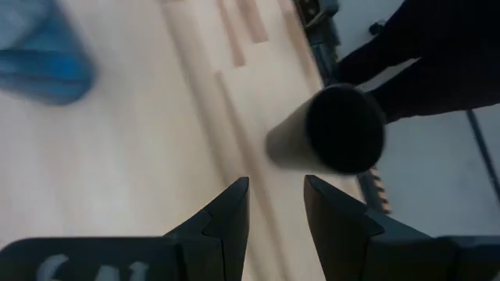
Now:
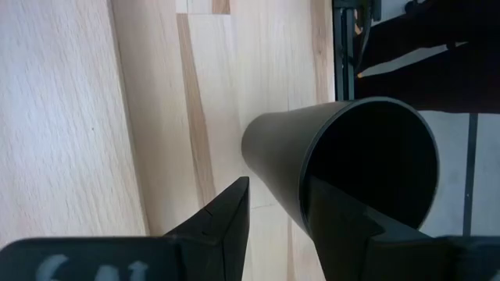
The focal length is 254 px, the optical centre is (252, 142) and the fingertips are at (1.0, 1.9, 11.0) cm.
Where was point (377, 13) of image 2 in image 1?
[338, 41]
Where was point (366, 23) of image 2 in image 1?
[333, 49]
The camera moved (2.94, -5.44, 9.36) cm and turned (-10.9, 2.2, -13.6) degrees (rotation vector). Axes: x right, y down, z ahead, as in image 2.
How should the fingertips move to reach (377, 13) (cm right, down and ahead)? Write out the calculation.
Match in image 1: (338, 41)
Lens distortion: small, but the point shifts too little to triangulate reliably
Depth by eye ≈ 24.2 cm
Right of the camera ≈ 12.1 cm
Down from the camera ≈ -12.5 cm
From the fingertips = (right, down, depth) − fingertips = (12.1, -12.5, 24.2) − (1.0, 1.9, 11.0) = (11.1, -14.4, 13.2) cm
Between the fingers? no
